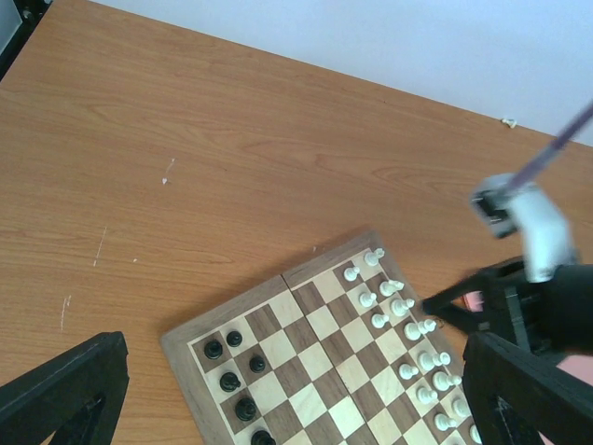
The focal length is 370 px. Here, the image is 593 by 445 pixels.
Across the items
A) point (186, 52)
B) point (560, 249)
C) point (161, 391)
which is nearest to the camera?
point (560, 249)

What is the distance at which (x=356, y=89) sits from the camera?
624 mm

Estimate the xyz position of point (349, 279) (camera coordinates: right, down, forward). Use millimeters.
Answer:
(62, 67, 430)

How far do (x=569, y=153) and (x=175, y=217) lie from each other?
74.8 cm

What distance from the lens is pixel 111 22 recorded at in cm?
53.7

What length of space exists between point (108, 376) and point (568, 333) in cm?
25.1

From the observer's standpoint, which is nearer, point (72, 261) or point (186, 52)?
point (72, 261)

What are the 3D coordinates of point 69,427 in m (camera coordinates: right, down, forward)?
(-0.050, 0.045, 0.078)

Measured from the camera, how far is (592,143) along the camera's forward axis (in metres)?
0.742

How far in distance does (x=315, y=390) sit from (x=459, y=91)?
55.9 centimetres

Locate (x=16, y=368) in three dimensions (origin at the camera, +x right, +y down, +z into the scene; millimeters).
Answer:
(-255, 133, 326)

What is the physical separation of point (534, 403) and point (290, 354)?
12.91 inches

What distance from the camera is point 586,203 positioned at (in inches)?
26.04

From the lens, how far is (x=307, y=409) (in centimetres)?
35.7

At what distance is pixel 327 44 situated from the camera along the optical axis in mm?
584

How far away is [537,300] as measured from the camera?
0.760 ft

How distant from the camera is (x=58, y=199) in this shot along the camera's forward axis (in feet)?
1.320

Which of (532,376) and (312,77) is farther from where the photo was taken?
(312,77)

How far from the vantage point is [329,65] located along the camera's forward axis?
0.620 metres

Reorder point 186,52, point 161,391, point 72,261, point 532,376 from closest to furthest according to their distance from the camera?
point 532,376 → point 161,391 → point 72,261 → point 186,52

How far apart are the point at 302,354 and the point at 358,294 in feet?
0.323

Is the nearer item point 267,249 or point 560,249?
point 560,249

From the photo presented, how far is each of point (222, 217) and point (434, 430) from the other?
0.334 m
